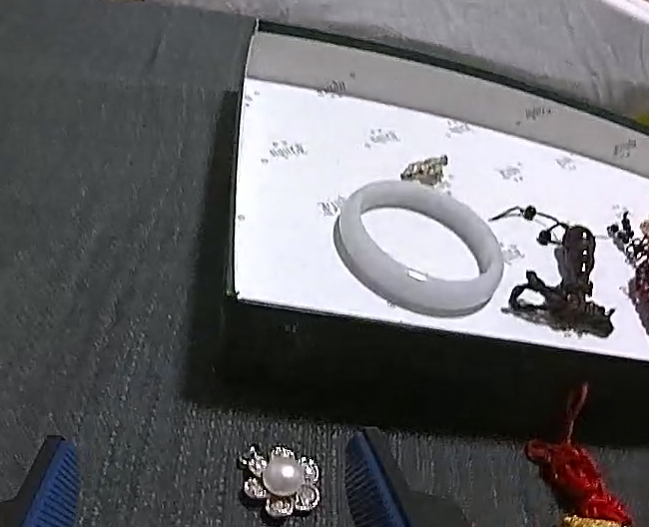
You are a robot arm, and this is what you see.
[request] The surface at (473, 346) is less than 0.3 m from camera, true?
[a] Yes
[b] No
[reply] a
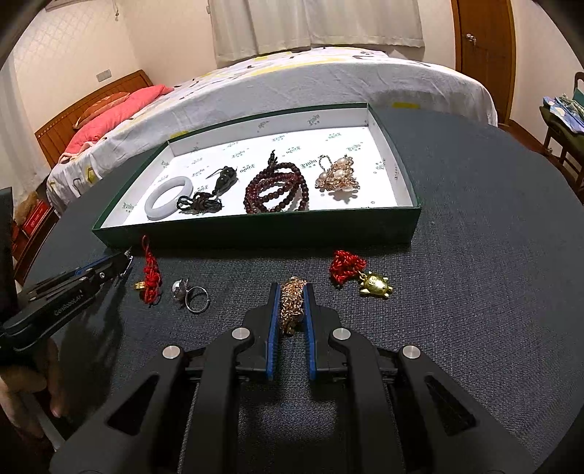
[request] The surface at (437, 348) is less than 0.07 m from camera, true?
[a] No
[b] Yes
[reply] a
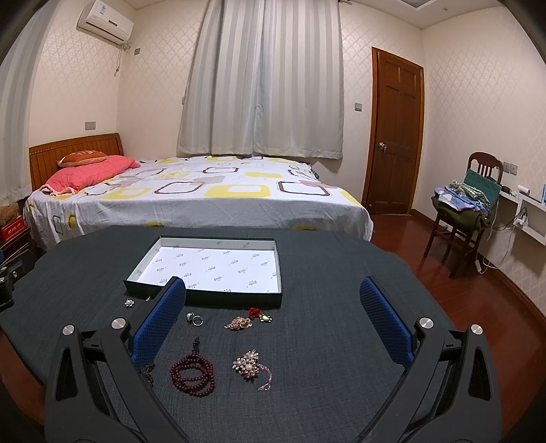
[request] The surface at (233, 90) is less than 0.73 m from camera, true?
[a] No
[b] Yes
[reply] a
